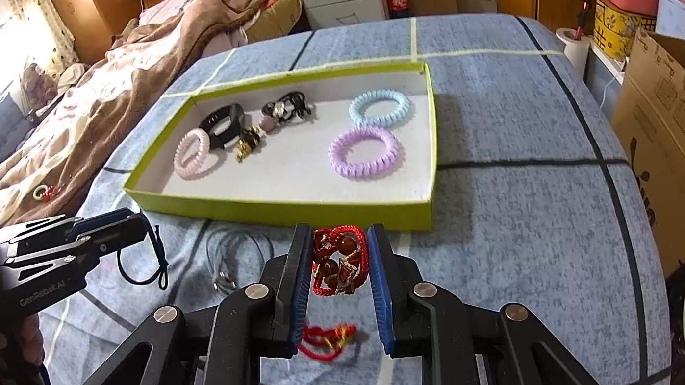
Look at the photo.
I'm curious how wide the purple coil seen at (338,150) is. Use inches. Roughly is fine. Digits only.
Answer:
2
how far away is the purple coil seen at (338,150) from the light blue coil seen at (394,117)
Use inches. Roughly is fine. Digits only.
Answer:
2
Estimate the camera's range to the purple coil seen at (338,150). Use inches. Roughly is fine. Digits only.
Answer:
9
